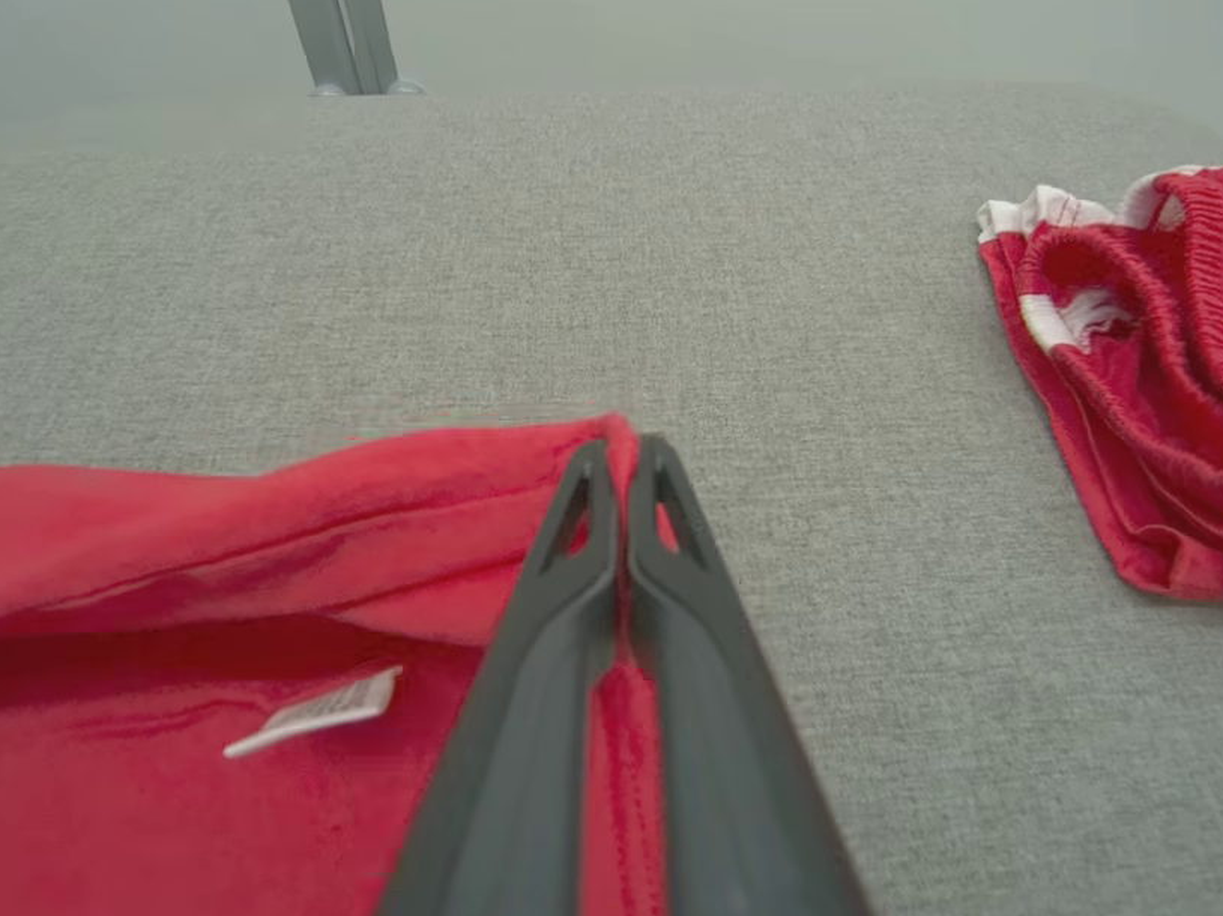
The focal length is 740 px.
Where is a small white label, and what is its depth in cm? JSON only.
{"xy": [319, 711], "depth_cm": 14.4}
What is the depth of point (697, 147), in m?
0.323
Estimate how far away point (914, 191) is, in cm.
29.9
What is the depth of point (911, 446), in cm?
21.0
